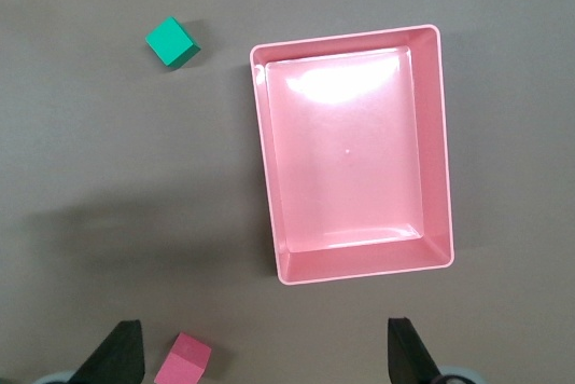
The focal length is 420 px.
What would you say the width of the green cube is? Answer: About 0.052 meters across.
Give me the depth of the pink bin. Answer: Roughly 0.566 meters.
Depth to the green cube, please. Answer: It's about 0.569 meters away.
